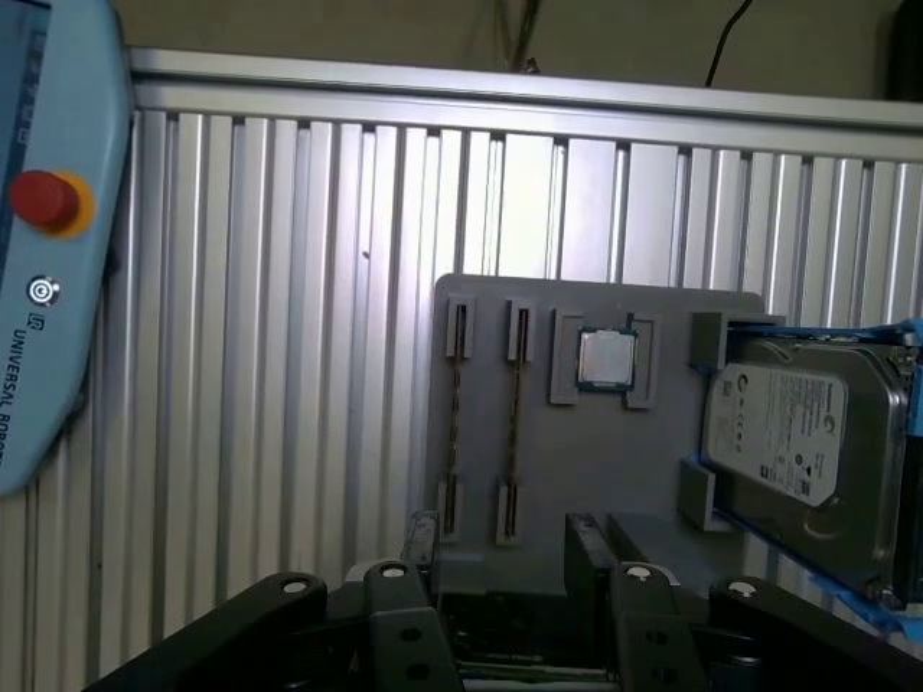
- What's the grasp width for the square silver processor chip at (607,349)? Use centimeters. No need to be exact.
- The width of the square silver processor chip at (607,349) is 3 cm.
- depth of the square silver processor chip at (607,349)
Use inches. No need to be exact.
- The square silver processor chip at (607,349) lies at roughly 13 in from the camera.
